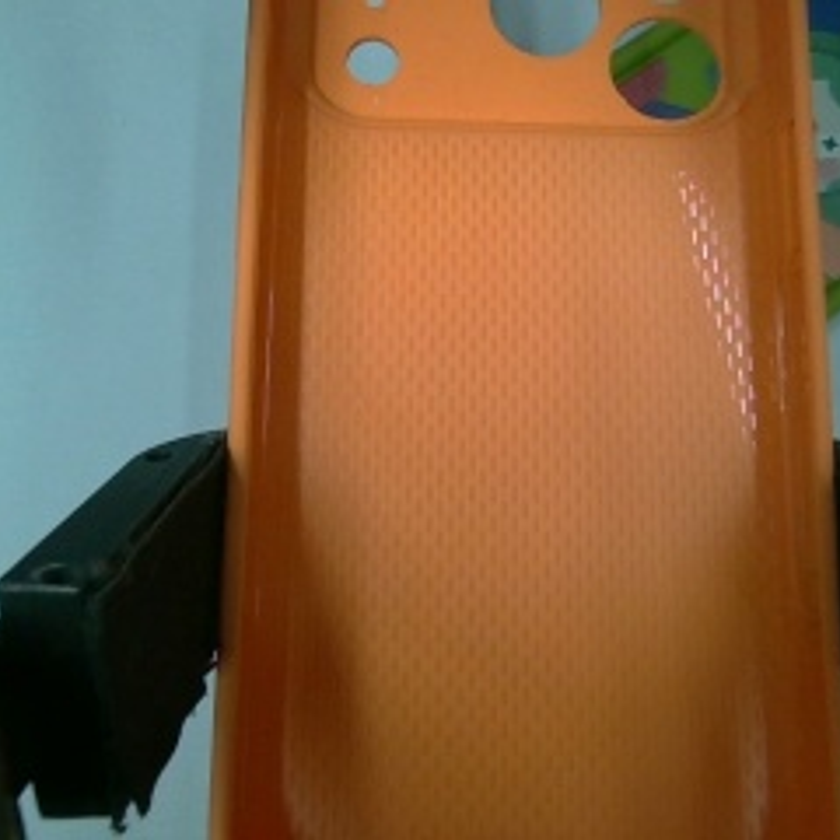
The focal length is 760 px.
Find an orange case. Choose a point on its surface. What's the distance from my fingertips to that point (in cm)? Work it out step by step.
Where the fingertips would meet: at (507, 464), depth ≈ 11.2 cm
Orange case: at (533, 659), depth ≈ 8.4 cm
Forward = object depth - fingertip depth = 8.4 - 11.2 = -2.8 cm
Right of the fingertips ≈ 0.1 cm
Down from the fingertips ≈ 2.0 cm
Distance = √(forward² + right² + down²) = √((-2.8)² + 0.1² + 2.0²) = 3.4 cm
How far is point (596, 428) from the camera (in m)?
0.089
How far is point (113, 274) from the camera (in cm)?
17.1
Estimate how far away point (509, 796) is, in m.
0.082
